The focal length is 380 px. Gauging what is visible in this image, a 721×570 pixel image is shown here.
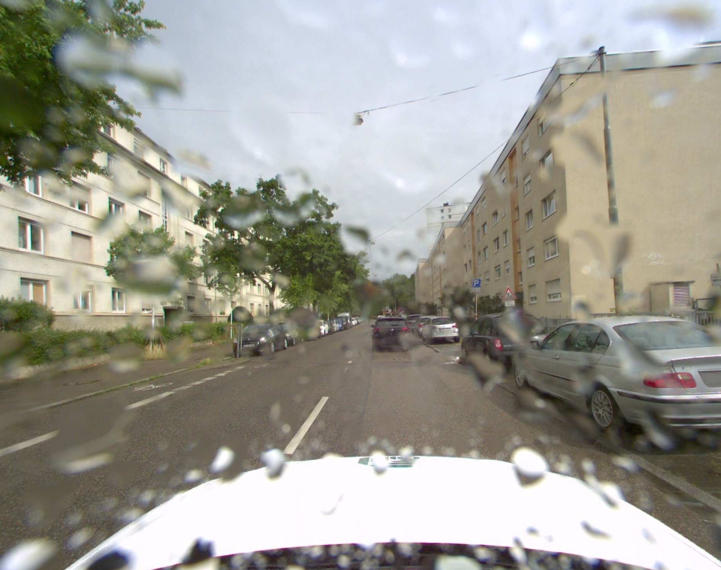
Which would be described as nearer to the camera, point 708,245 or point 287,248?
point 708,245

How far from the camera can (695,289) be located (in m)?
18.8

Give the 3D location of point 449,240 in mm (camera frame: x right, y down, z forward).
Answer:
(14216, -6771, 59268)

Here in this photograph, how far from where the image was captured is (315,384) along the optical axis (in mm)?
8360

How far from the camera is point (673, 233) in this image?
20625 mm

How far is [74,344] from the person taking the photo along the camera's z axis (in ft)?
44.8

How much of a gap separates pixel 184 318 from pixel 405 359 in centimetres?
2854

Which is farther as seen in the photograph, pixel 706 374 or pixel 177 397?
pixel 177 397

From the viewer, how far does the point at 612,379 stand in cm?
420

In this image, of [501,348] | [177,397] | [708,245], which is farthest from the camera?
[708,245]

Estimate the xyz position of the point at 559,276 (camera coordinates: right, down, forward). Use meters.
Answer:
(12.44, -0.48, 22.70)

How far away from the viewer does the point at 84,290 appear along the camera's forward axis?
24283mm

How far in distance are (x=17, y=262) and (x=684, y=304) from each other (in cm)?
3400

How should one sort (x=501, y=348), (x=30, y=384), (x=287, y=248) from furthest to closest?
(x=287, y=248), (x=30, y=384), (x=501, y=348)

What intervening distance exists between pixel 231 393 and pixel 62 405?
326 cm

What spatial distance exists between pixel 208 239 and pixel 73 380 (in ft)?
88.2

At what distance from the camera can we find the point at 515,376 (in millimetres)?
7292

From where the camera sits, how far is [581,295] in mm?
20982

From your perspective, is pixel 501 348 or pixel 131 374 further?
pixel 131 374

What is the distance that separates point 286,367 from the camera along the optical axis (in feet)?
37.7

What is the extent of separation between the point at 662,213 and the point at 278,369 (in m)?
22.8

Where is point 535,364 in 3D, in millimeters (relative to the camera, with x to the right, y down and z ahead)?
(3069, 1374, 6305)

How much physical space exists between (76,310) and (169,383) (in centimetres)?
1840
